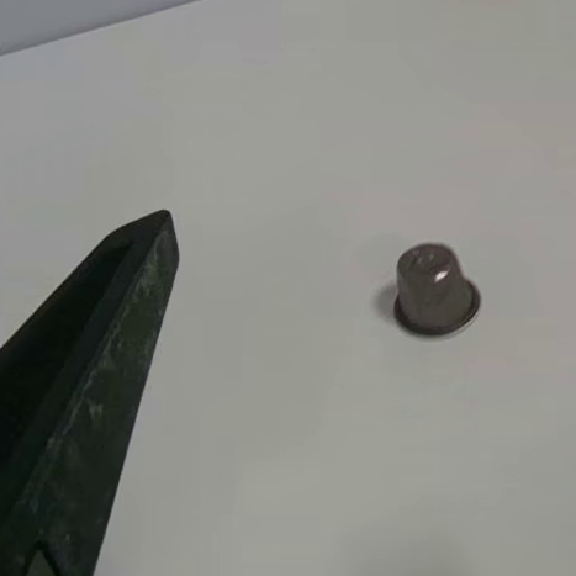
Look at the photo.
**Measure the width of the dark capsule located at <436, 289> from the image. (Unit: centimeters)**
3.3 cm.

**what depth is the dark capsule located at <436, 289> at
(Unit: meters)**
0.309 m.

